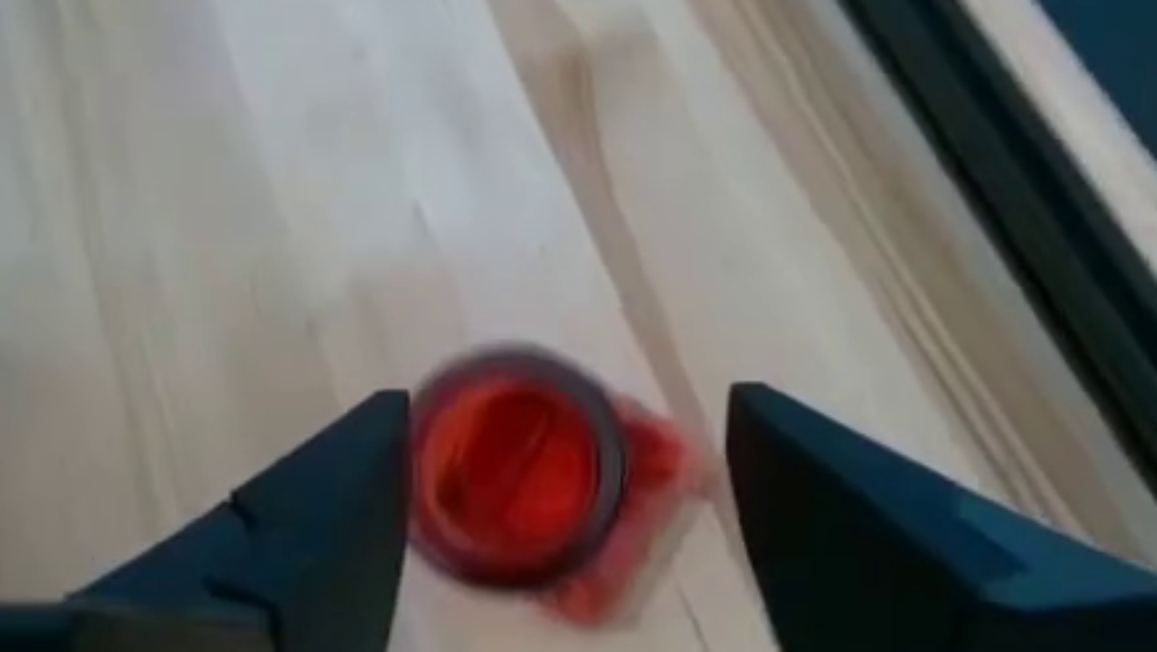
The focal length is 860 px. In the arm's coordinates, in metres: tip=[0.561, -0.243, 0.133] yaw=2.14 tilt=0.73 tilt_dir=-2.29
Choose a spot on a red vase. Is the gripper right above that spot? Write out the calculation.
Red vase: pixel (516, 469)
Where the gripper would land: (593, 445)
Error right in the image ≈ -0.012 m
Error up in the image ≈ -0.003 m
Image right, in the arm's axes = (cos(yaw), sin(yaw)) = (cos(2.14), sin(2.14)) = (-0.539, 0.842)
Image up, in the arm's axes = (-sin(yaw), cos(yaw)) = (-0.842, -0.539)
Move = error right × image right + error up × image up = -0.012 × (-0.539, 0.842) + (-0.003) × (-0.842, -0.539) = (0.009, -0.008) m
Goal = tip + move = (0.561, -0.243) + (0.009, -0.008) = (0.570, -0.251) m
Distance to move = √(0.009² + (-0.008)²) = 0.012 m
Lined up (within 0.02 m)? 0.012 < 0.02, so yes
